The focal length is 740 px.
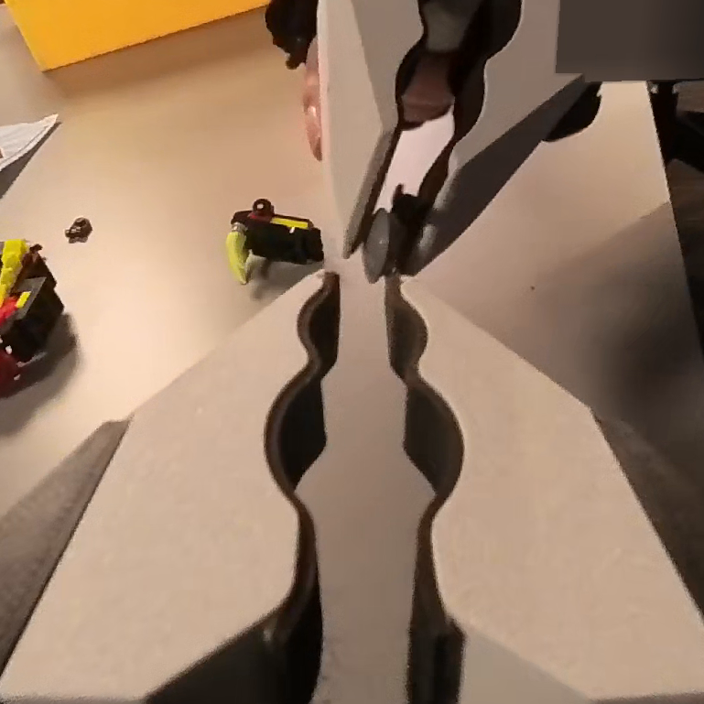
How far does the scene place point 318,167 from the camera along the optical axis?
38.3cm

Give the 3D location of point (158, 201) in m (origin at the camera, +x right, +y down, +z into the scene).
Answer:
(-0.097, -0.077, 0.378)

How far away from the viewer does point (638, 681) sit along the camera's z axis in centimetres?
6.5

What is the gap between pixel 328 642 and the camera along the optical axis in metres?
0.183

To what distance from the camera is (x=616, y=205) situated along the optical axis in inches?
12.45

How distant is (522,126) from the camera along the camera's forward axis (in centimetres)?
15.9

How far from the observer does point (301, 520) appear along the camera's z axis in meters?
0.082

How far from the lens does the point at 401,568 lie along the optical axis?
0.196 metres

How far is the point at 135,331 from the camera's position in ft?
0.971

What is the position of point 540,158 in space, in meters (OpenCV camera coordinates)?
(0.092, -0.095, 0.357)

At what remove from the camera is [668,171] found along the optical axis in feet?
5.273

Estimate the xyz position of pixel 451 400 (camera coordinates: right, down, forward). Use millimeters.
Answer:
(14, 6, 100)
